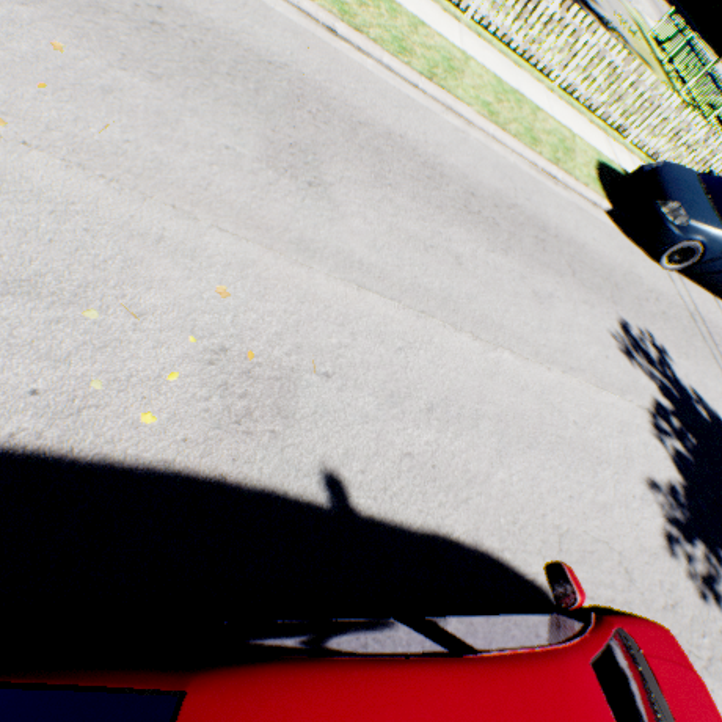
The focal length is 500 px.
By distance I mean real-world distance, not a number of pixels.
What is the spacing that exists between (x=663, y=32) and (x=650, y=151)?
15.8 metres

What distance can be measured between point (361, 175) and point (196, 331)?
2969 millimetres

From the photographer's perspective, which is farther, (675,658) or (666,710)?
(675,658)

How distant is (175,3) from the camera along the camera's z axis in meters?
5.47

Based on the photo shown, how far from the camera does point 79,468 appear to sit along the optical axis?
2795 millimetres

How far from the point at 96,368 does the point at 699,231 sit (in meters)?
9.48

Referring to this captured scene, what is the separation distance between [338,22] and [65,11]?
3.62 m

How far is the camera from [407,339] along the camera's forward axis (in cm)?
464

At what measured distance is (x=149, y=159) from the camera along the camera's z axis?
4190 mm

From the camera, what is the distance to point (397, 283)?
16.4 feet

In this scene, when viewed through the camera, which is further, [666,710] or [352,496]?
[352,496]

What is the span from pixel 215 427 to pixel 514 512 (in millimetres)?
2586

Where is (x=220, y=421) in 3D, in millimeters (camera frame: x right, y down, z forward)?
(-915, 404, 3331)

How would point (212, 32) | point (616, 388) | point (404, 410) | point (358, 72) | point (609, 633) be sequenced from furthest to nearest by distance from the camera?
point (358, 72), point (616, 388), point (212, 32), point (404, 410), point (609, 633)

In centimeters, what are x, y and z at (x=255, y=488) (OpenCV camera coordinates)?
(-67, 82, 321)

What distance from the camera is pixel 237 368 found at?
3601 mm

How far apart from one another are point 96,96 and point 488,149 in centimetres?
551

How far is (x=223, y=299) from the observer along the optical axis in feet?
12.6

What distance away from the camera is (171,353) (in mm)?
3410

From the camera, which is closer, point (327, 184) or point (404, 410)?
point (404, 410)

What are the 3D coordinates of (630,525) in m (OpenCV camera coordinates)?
(2.75, 1.68, 4.91)

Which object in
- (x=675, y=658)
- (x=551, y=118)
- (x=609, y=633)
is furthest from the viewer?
(x=551, y=118)

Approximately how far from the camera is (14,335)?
299 cm
